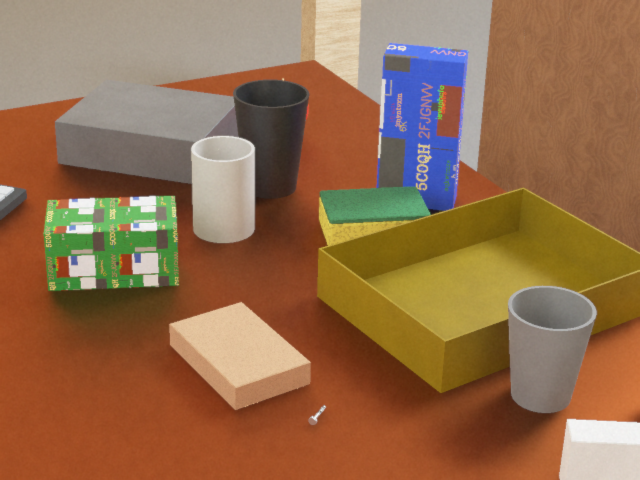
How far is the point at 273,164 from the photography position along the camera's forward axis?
1434 millimetres

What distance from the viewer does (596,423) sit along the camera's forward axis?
100.4 centimetres

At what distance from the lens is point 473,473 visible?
103.6 centimetres

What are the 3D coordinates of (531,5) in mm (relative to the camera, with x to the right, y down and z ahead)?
(305, -339, 1888)

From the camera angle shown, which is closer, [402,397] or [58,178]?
[402,397]

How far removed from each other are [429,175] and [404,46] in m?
0.142

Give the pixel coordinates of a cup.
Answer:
(547,350)

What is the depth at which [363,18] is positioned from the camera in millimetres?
4121

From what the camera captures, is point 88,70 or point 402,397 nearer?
point 402,397

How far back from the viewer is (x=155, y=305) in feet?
4.101

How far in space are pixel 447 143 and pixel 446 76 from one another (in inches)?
3.00

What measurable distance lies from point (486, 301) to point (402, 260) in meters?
0.101

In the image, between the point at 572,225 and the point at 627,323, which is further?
the point at 572,225

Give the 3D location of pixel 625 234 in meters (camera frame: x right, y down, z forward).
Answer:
(0.421, -0.008, 1.803)

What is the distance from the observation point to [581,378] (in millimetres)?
1159

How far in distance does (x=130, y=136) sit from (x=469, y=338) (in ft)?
1.751

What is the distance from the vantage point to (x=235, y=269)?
1.316 meters

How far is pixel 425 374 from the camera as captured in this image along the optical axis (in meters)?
1.146
